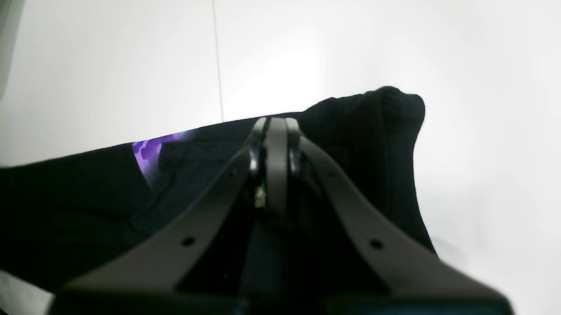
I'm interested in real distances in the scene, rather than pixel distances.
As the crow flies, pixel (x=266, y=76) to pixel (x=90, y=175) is 22.4 centimeters.
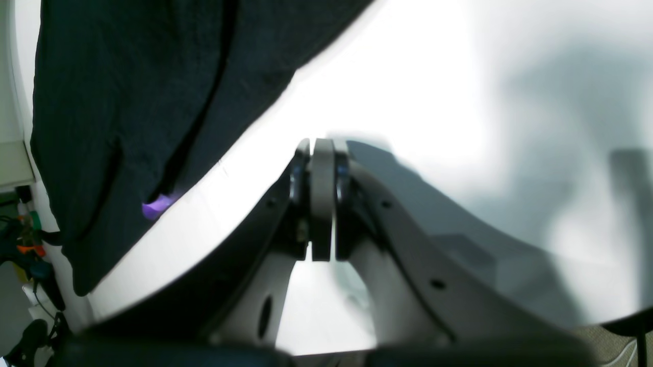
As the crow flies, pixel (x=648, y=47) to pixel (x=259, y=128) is 14.6 centimeters.
